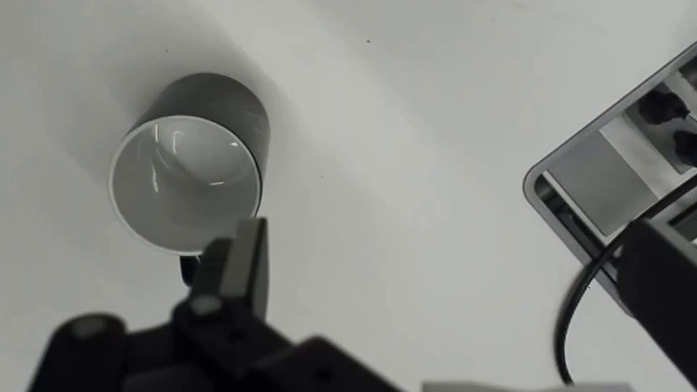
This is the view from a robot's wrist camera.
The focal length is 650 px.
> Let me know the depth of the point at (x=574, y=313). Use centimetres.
50.0 cm
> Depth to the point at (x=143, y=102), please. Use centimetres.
42.1 cm
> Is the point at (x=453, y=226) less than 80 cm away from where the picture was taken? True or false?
true
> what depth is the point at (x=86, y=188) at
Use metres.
0.442 m
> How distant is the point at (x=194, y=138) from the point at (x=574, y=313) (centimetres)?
30.8 cm
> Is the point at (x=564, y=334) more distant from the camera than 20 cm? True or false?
true
